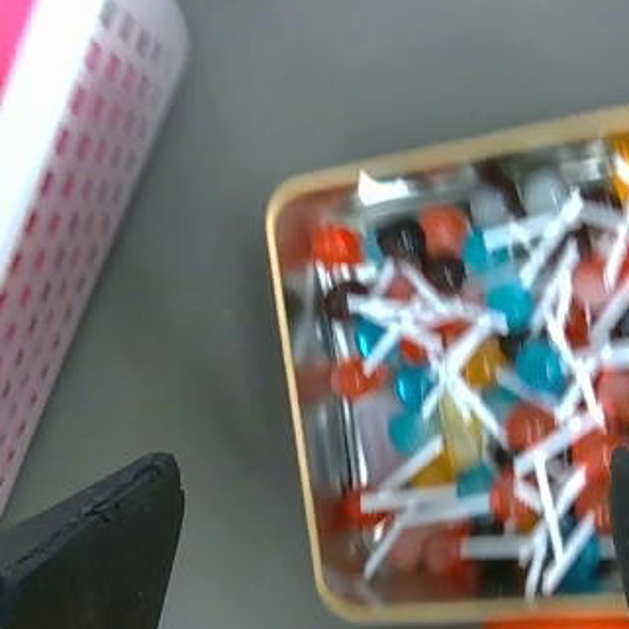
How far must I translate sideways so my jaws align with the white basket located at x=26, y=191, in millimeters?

About 74 mm left, I think.

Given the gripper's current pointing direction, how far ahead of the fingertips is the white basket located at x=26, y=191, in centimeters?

Looks like 4.5 cm.

